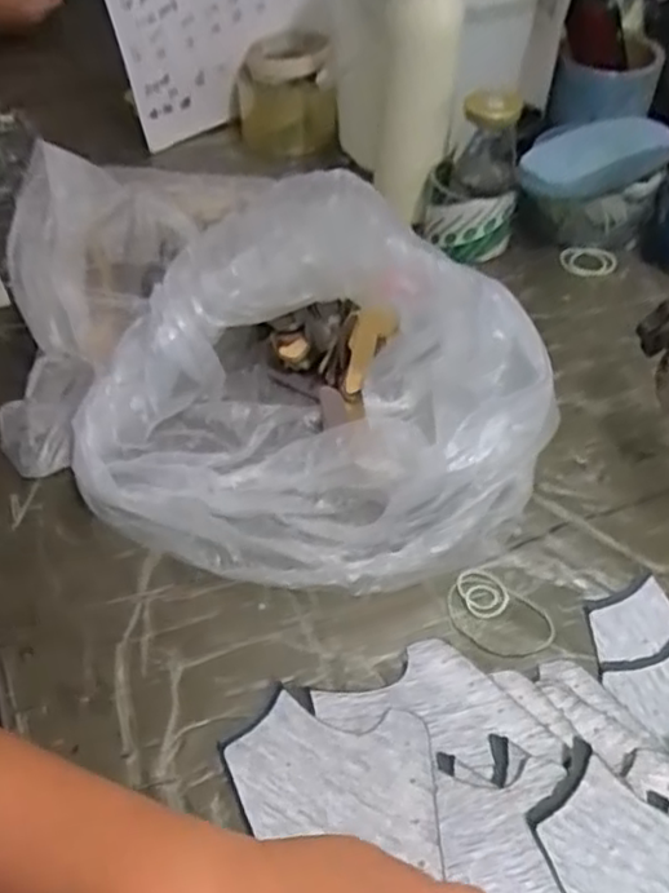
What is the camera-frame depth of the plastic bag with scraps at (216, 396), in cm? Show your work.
Opposite edges: (1, 410), (558, 406)
True size parallel to the image plane ≈ 38.2 cm
Size in pixels = √((558 - 1)² + (410 - 406)²) = 557 px
Focal length ≈ 800 px
Depth = focal length · true size / size in pixels = 800 · 38.2 / 557 = 54.9 cm
